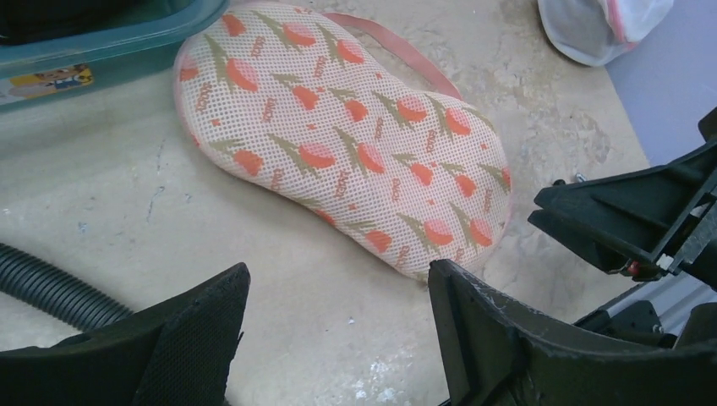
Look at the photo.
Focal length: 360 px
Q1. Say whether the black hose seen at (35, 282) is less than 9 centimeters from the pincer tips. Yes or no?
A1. No

